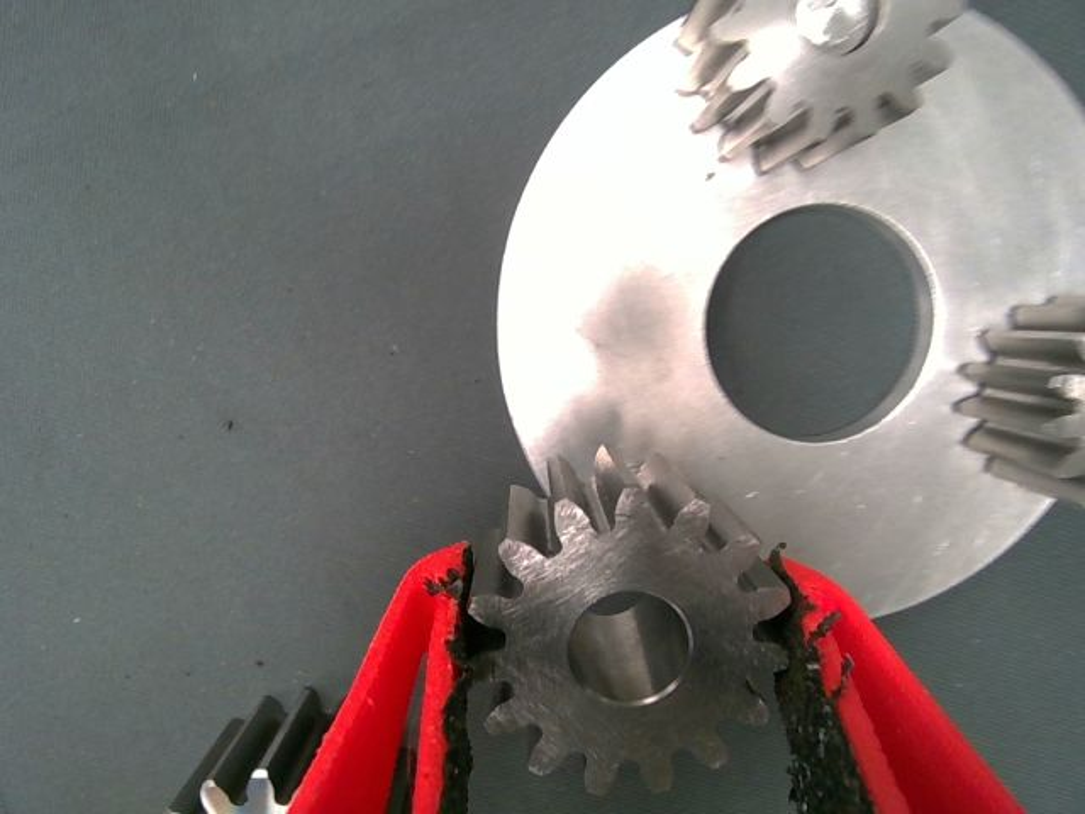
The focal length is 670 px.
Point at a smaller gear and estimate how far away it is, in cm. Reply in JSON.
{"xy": [801, 80], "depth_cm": 10.9}
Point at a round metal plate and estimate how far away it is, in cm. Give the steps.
Location: (631, 216)
Edge pixels: (508, 244), (995, 324)
Apparent size = √((995 - 508)² + (324 - 244)²) = 494 px
Real size ≈ 10.7 cm
Depth = focal length · real size / apparent size = 670 · 10.7 / 494 = 14.5 cm
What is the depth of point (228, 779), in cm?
13.3
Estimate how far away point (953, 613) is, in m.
0.16
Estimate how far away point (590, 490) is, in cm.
9.6
